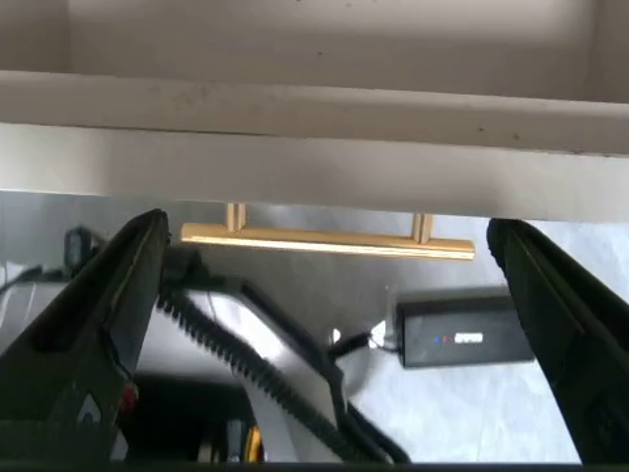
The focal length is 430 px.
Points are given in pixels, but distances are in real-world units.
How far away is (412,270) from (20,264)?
2.182 ft

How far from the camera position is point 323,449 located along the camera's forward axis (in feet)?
1.585

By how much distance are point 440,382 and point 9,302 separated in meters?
0.661

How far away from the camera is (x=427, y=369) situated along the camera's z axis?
0.760m

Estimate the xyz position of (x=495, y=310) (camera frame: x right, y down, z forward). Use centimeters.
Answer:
(29.2, 11.9, 70.2)

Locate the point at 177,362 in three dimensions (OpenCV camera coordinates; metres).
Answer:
(-0.150, 0.138, 0.463)

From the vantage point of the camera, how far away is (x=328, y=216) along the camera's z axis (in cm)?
68.9

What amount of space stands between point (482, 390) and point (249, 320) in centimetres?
51.6

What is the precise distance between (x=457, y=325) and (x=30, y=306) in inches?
23.26

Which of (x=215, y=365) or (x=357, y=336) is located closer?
(x=215, y=365)

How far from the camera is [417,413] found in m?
0.781

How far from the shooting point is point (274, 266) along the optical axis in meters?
0.720

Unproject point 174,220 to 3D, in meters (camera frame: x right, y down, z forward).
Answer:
(-0.217, -0.023, 0.661)

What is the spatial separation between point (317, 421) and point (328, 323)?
0.276 meters

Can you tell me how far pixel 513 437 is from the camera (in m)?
0.793

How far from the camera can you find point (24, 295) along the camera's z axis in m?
0.401

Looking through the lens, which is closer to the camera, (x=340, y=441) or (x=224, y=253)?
(x=340, y=441)

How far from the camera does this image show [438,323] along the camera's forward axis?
70.1 centimetres

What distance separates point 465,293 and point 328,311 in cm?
23.4

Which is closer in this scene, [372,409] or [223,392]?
[223,392]

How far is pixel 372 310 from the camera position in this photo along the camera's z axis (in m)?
0.744
